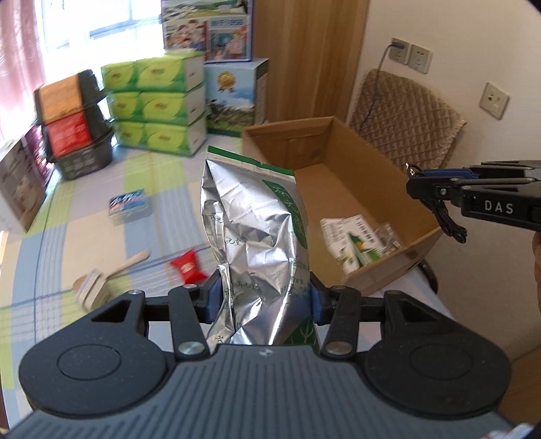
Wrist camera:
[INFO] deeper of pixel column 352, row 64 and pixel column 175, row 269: pixel column 352, row 64
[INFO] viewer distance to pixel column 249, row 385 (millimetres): 47
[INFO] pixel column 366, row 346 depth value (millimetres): 306
